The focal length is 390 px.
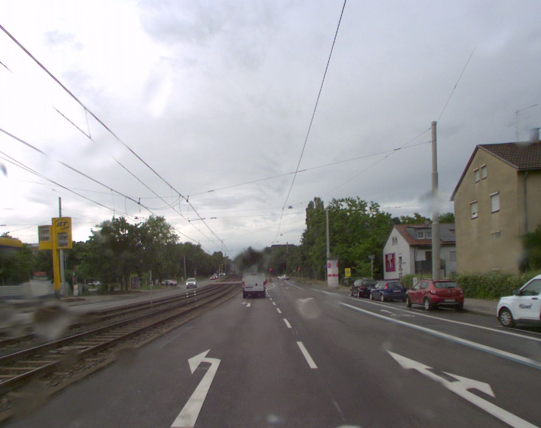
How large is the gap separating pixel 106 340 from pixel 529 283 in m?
12.8

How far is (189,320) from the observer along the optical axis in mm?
14993

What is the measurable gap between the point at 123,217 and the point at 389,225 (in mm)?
44353

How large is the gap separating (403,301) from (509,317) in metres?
13.5

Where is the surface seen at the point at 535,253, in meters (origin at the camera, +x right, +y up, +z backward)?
(14.58, -2.32, -23.18)

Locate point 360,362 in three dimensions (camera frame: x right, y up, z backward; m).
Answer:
(1.70, -2.77, -7.28)

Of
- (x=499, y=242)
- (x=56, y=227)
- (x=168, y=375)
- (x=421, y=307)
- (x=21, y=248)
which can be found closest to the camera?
(x=168, y=375)

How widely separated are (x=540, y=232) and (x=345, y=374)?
2372 cm

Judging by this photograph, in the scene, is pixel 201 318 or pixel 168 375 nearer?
pixel 168 375

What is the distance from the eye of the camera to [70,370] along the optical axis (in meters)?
6.48

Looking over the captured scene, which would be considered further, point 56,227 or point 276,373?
point 56,227

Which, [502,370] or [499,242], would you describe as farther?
[499,242]

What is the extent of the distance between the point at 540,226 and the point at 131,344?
81.8ft

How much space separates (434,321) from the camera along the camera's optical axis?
14853 mm

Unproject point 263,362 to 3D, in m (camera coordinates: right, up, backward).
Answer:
(-0.13, -2.78, -7.18)

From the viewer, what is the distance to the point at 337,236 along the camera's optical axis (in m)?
66.9

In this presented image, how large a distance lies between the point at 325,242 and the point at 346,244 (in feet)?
11.2

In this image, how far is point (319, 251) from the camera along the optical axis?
232 ft

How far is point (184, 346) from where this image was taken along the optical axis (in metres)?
9.01

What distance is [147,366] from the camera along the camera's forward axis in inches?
264

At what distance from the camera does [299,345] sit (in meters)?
9.12

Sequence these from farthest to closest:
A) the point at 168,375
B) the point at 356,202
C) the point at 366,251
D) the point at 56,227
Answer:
the point at 356,202, the point at 366,251, the point at 56,227, the point at 168,375

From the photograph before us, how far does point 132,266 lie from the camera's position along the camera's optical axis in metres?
58.7
